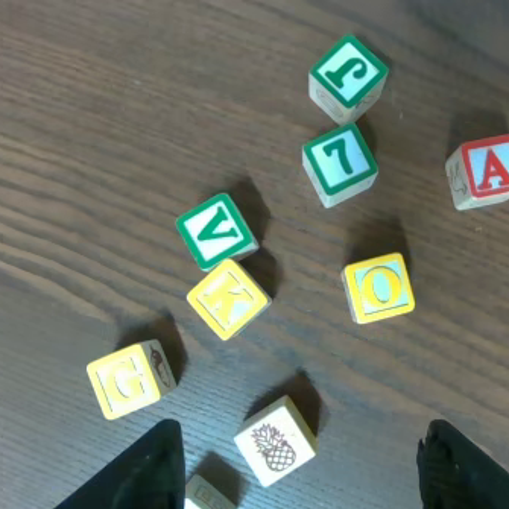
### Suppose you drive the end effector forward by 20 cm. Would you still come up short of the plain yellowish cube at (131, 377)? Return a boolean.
false

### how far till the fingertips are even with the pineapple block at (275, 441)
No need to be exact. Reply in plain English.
Still 11 cm.

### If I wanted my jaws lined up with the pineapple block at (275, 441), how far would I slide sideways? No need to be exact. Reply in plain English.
1 cm left or so.

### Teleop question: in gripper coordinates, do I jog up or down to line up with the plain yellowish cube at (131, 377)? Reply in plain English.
Shift down.

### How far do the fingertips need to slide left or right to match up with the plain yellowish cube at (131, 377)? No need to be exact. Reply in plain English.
Probably 8 cm left.

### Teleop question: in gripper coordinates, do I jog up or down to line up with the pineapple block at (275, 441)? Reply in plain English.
Shift down.

